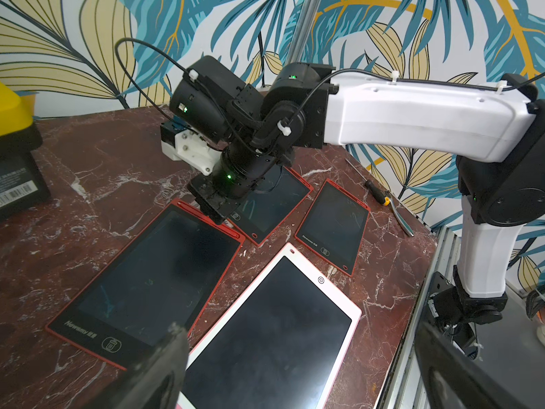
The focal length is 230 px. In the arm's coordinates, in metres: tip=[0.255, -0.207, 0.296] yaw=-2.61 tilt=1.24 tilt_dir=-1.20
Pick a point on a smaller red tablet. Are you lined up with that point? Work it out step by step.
Smaller red tablet: at (155, 287)
Where the gripper would land, going straight down: (211, 394)
Gap right in the picture ~ -0.105 m
Gap up in the picture ~ 0.110 m
Picture right, in the arm's axes = (cos(yaw), sin(yaw)) = (cos(-2.61), sin(-2.61)) = (-0.862, -0.507)
Picture up, in the arm's axes = (-sin(yaw), cos(yaw)) = (0.507, -0.862)
Move = gap right * picture right + gap up * picture up = -0.105 * (-0.862, -0.507) + 0.110 * (0.507, -0.862) = (0.146, -0.042) m
Goal = tip + move = (0.255, -0.207) + (0.146, -0.042) = (0.401, -0.249) m
Distance to move = sqrt(0.146**2 + (-0.042)**2) = 0.152 m
Lined up (within 0.02 m)? 0.152 >= 0.02, so no
